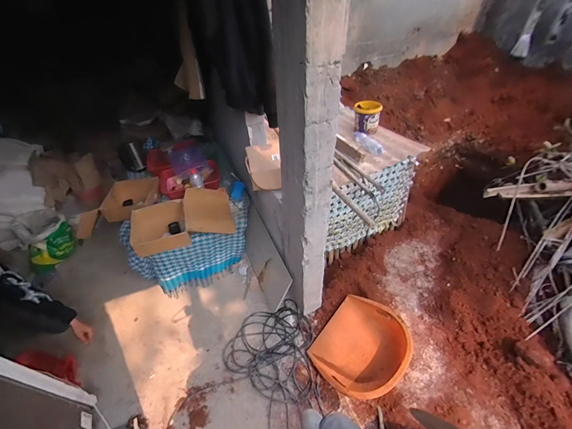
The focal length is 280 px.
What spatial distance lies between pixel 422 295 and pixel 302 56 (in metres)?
1.389

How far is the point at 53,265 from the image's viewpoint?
1785 millimetres

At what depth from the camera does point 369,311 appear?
1.365 metres

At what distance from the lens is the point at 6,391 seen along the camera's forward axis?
0.820 meters

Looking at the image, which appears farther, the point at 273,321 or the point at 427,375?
the point at 273,321

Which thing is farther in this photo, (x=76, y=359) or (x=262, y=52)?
(x=76, y=359)

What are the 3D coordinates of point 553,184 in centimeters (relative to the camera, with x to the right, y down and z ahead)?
(133.5, -15.2, 138.4)

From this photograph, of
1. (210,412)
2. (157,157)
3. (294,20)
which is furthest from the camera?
(157,157)

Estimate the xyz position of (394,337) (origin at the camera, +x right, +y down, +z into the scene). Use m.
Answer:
(0.498, 0.563, 1.272)

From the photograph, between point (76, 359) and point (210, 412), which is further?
point (76, 359)

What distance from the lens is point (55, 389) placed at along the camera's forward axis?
1.022m

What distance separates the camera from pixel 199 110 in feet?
7.849

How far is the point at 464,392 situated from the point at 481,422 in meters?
0.107

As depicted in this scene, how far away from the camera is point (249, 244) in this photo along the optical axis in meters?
1.808

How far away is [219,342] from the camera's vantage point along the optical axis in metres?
1.445

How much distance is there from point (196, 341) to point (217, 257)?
45.3cm

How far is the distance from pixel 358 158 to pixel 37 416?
63.53 inches

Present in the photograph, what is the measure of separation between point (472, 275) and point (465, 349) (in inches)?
15.71

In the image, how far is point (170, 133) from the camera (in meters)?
2.404

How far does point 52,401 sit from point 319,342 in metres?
1.066

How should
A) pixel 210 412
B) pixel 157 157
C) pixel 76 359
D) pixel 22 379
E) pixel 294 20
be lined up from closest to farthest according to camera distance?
pixel 294 20 < pixel 22 379 < pixel 210 412 < pixel 76 359 < pixel 157 157

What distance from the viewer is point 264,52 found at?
105.0 centimetres

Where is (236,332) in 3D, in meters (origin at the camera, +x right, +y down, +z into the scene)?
(-0.262, 0.631, 1.480)
